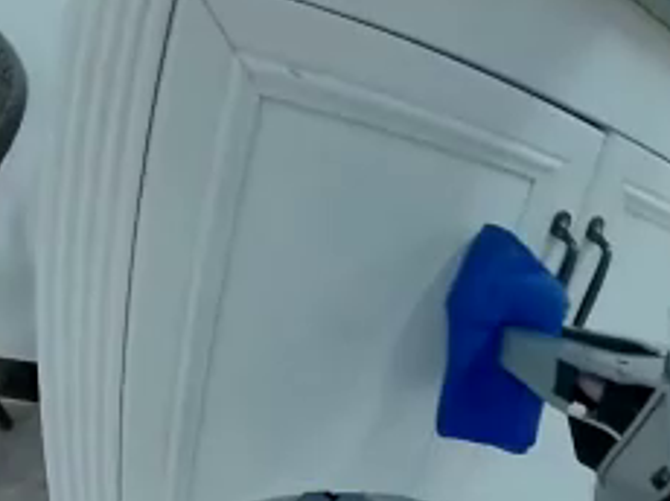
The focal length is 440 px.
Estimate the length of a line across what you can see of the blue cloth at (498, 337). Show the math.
True span ~ 13.5 cm
Endpoints: (474, 440), (521, 244)
Apparent span = sqrt((521 - 474)**2 + (440 - 244)**2) = 202 px
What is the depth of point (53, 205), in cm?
20.3
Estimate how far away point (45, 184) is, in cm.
19.8
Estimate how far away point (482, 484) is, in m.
0.409
